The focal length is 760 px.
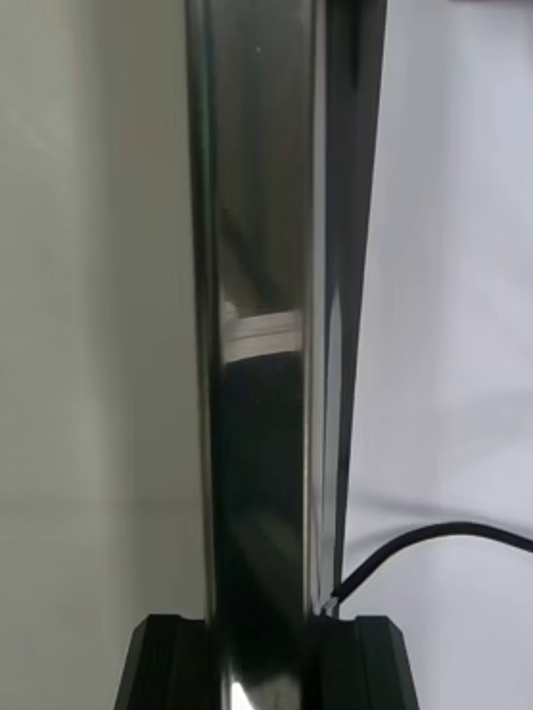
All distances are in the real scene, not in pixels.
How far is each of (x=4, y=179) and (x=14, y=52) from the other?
0.02 metres

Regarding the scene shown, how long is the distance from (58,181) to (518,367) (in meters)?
0.09

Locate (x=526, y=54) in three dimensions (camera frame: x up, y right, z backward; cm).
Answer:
(4.7, 4.1, -11.4)

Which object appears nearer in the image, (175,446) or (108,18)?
(108,18)

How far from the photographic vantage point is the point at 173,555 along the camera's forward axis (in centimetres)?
14.5

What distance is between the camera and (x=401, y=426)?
13.9 centimetres

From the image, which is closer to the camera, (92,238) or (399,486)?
(92,238)

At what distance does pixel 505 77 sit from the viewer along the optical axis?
0.12 metres

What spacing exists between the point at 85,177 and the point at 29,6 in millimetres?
26

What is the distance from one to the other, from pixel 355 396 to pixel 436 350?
0.02 metres

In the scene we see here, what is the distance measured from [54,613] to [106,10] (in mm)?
108

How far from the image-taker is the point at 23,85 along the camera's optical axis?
4.27 inches

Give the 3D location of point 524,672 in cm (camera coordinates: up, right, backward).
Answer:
(-6.6, 5.4, -16.5)

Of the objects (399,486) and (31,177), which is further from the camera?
(399,486)

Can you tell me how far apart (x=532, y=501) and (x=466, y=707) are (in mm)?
50

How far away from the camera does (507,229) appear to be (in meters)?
0.12

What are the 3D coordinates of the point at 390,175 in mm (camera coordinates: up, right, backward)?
(29, 20, -120)

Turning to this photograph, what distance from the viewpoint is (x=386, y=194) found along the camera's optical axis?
0.398 ft

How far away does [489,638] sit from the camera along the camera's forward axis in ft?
0.53

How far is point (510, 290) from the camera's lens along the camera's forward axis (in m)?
0.13

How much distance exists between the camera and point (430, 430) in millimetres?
140
